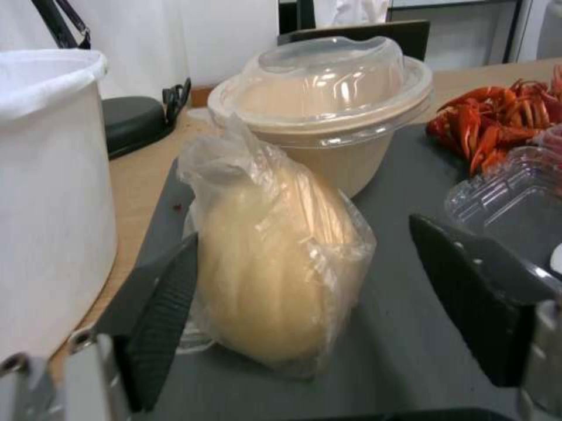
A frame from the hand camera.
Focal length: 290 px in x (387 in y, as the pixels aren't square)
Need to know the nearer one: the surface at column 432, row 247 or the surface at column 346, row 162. the surface at column 432, row 247
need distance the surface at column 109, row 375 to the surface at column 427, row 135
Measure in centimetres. around 32 centimeters
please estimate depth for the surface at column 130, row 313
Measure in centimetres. around 8 centimeters
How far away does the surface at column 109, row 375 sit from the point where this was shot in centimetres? around 7 centimeters
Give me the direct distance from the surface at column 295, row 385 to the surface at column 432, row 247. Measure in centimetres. around 7 centimeters
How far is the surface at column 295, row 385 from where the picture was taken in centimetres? around 12 centimeters
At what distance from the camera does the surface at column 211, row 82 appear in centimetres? around 48 centimeters
